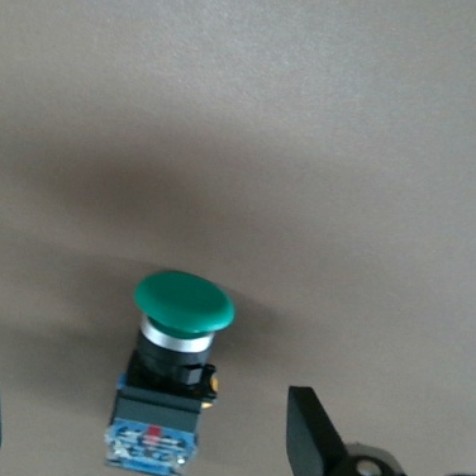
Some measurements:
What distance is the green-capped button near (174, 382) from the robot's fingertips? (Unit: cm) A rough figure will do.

3cm

